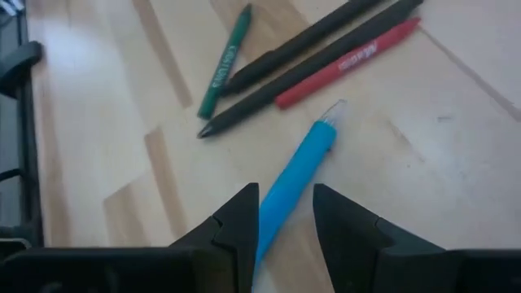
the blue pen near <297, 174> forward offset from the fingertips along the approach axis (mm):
21
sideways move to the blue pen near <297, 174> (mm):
7 to the right
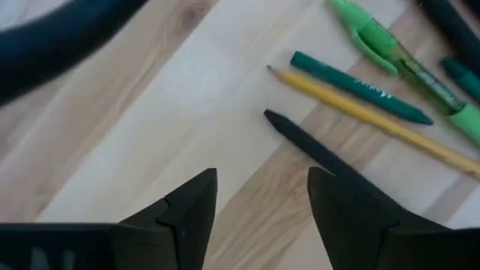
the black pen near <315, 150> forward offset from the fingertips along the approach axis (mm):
38
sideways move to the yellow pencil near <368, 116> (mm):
64 to the right
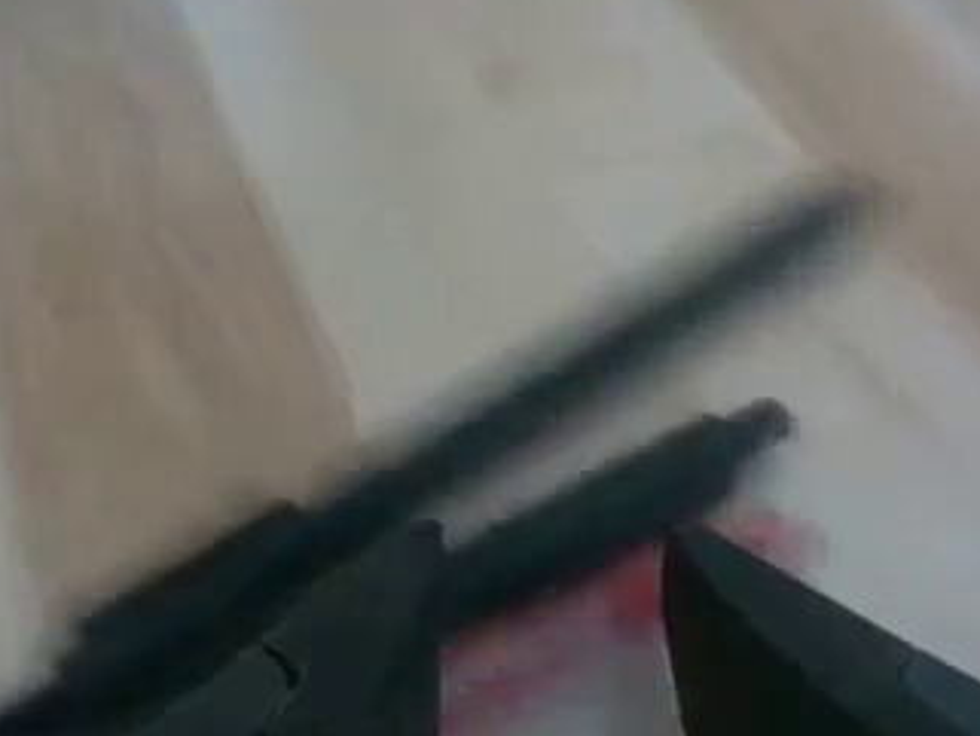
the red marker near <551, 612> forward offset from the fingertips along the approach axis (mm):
9
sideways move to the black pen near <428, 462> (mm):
15 to the left
